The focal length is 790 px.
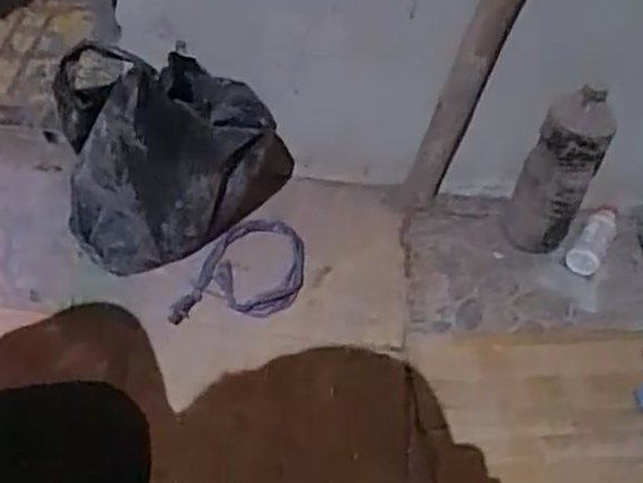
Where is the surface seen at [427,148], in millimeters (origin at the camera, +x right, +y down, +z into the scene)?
(169, -148, 1265)

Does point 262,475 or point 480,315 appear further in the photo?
point 480,315

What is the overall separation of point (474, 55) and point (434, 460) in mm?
557

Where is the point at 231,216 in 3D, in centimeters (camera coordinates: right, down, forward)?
(-14.6, -4.1, 127.5)

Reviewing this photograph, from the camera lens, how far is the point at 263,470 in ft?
3.373

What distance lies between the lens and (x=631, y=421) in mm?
1111

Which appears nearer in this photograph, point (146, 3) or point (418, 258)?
point (146, 3)

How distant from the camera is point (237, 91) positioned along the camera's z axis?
107.7 cm

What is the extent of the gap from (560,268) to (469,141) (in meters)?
0.255

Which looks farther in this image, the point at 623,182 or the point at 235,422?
the point at 623,182

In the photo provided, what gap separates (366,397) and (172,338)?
28.9 cm

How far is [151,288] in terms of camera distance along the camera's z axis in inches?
45.96

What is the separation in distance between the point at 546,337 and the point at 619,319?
0.129 metres

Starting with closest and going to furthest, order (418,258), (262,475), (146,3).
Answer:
(262,475) < (146,3) < (418,258)

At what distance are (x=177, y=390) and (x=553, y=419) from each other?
0.517 metres

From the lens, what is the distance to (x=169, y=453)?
1.027m

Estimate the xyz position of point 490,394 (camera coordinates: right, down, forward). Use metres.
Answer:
(0.234, 0.213, 1.112)

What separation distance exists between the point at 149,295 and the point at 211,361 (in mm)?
143

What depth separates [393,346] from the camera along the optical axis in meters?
1.176

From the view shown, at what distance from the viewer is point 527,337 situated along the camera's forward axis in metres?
1.192

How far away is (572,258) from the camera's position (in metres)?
1.266

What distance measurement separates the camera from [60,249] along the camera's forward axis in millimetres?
1214

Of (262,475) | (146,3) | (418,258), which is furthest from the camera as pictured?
(418,258)
